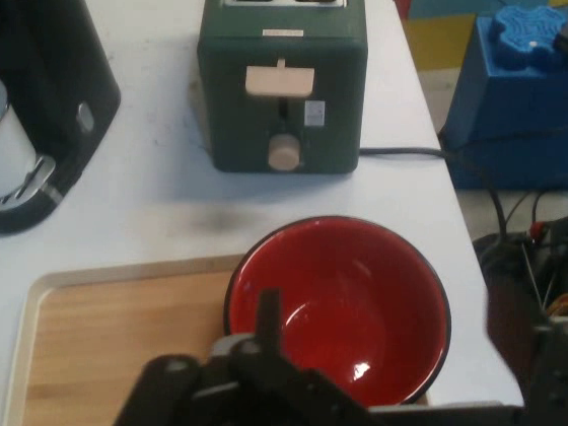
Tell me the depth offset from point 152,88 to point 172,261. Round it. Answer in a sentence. I'd say -13 cm.
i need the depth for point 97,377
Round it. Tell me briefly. Estimated at 46 cm.
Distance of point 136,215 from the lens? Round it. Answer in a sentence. That's 55 cm.
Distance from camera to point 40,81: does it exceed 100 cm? No
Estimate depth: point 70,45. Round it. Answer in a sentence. It's roughly 52 cm from the lens.
